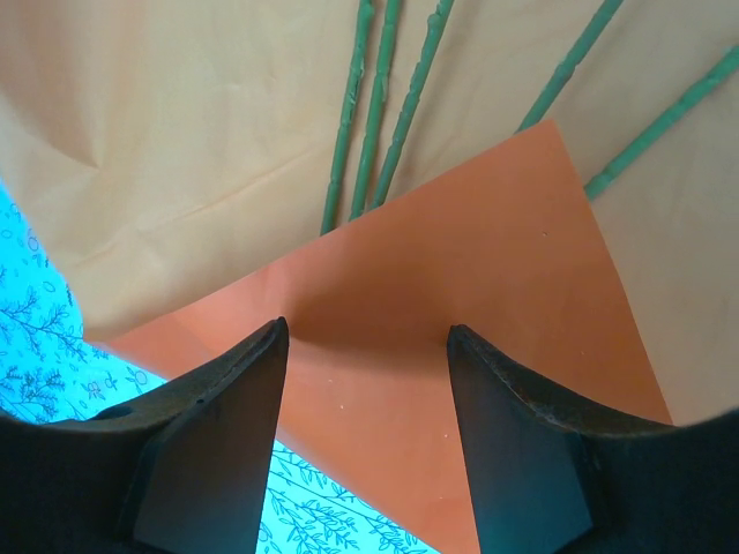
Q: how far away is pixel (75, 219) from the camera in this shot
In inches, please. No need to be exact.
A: 10 in
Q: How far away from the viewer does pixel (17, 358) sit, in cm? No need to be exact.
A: 29 cm
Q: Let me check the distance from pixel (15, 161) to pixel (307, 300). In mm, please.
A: 218 mm
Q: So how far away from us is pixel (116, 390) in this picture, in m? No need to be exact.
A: 0.26 m
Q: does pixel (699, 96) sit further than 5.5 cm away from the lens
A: yes
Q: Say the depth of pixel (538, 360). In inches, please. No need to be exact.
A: 6 in
